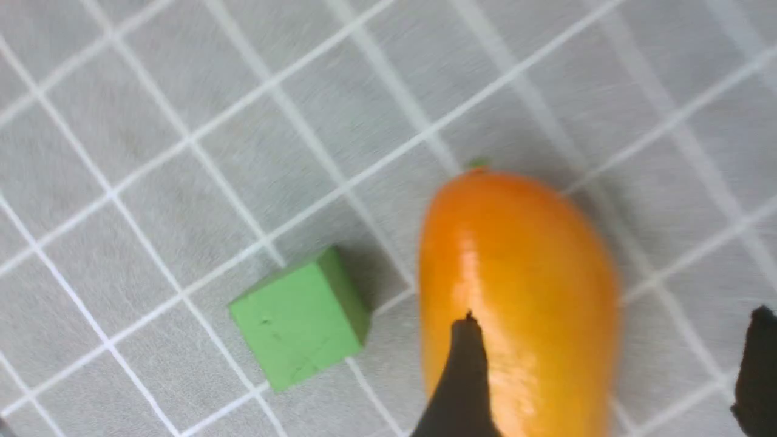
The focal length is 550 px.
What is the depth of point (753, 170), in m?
0.211
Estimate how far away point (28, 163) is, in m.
0.217
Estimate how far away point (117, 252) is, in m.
0.219
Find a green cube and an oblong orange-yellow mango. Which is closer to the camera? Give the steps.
Green cube: pixel (300, 315), depth ~ 18.2 cm
Oblong orange-yellow mango: pixel (516, 291), depth ~ 16.0 cm
Compare the depths: 16.0 < 18.2
Closer to the camera: oblong orange-yellow mango
